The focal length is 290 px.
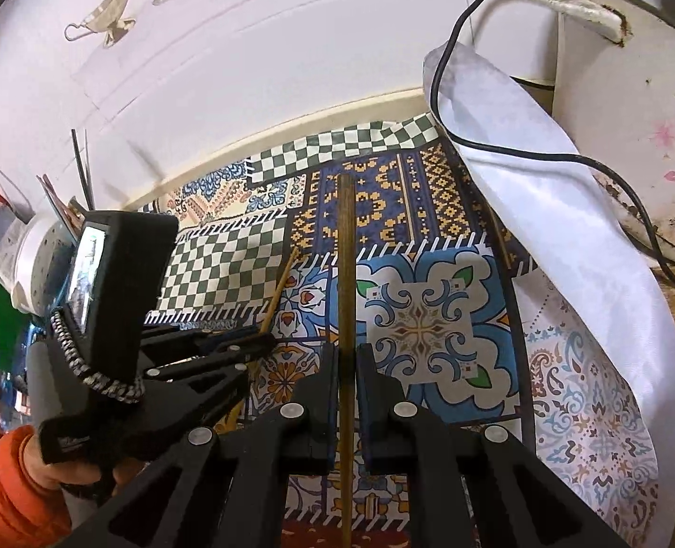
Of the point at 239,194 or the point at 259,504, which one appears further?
the point at 239,194

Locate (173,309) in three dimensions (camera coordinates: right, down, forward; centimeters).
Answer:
(-17.9, 3.8, 28.3)

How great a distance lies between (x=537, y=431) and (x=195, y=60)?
1.443 feet

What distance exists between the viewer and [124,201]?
0.390m

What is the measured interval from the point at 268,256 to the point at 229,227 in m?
0.079

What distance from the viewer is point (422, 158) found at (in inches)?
10.67

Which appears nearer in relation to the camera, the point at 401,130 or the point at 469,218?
the point at 469,218

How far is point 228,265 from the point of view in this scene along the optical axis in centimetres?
28.0

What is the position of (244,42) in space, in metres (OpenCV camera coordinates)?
(-0.094, -0.235, 0.216)

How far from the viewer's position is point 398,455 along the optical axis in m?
0.065

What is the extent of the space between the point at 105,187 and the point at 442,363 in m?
0.528

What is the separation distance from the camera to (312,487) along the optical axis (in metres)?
0.162

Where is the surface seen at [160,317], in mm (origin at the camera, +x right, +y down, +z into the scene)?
(-200, 47, 285)

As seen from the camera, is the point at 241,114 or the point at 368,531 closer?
the point at 368,531

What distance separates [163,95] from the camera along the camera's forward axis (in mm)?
252

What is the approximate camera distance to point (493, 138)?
0.614ft

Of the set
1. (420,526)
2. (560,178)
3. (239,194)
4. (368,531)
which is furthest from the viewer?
(239,194)

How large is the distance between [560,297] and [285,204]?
0.264 m

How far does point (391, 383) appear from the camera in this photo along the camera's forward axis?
0.093 metres

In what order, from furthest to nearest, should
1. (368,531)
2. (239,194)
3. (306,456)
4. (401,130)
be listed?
(239,194) > (401,130) > (368,531) > (306,456)

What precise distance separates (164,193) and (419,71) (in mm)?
377

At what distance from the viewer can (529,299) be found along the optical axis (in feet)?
0.576

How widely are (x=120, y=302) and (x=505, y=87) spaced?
28.0 cm
